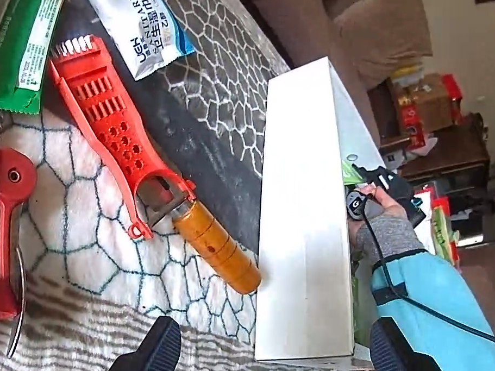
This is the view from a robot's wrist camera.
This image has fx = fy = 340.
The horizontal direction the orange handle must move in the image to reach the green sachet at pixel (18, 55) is left.
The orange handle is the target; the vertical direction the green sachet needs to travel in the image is down.
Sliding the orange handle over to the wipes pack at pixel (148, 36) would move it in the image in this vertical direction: up.
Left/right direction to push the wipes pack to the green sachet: left.
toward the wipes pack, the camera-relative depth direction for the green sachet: farther
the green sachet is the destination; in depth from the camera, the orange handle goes closer
